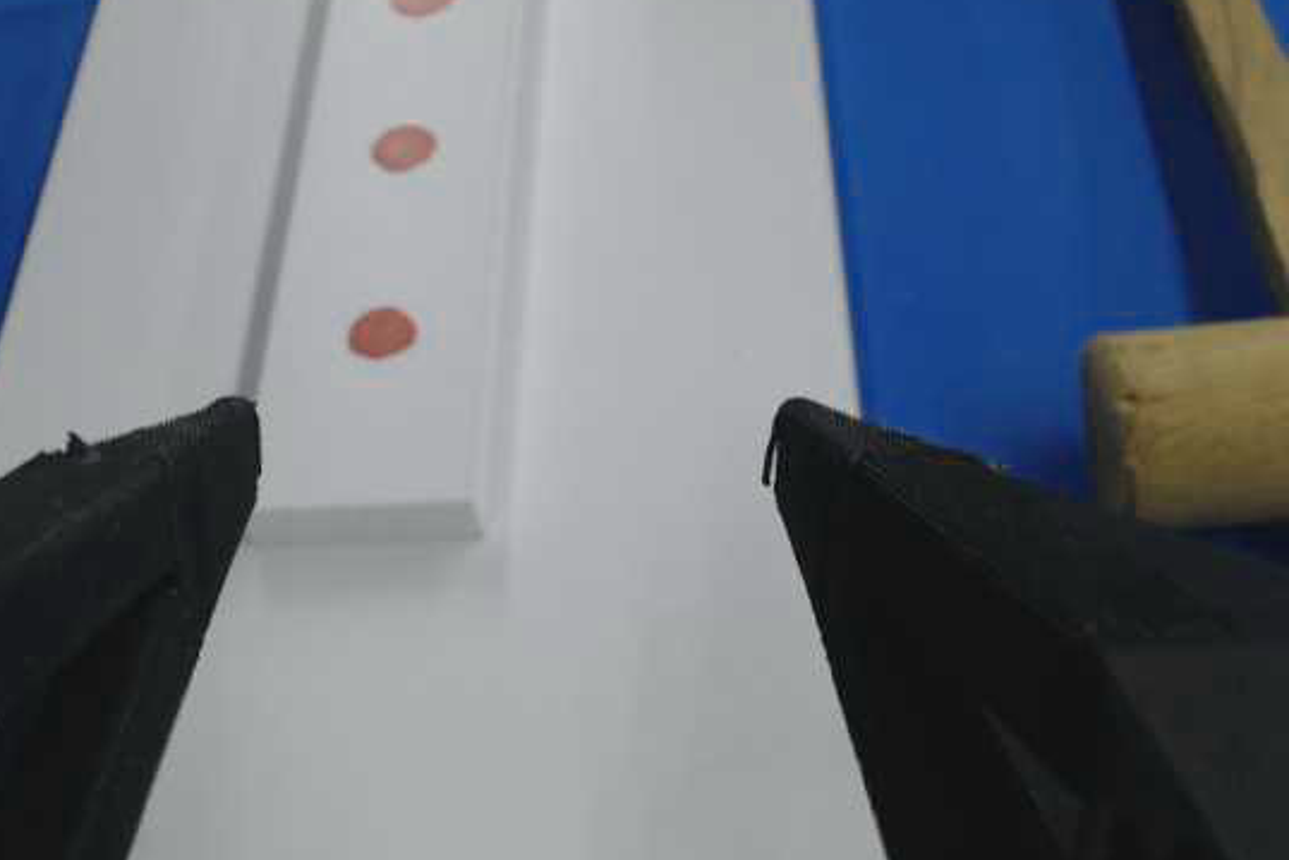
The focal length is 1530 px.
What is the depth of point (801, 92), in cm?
43.2
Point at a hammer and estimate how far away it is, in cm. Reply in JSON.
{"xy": [1184, 401], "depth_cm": 30.9}
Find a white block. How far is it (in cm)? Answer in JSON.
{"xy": [382, 449], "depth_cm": 35.7}
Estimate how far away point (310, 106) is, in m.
0.43
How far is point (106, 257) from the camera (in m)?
0.44
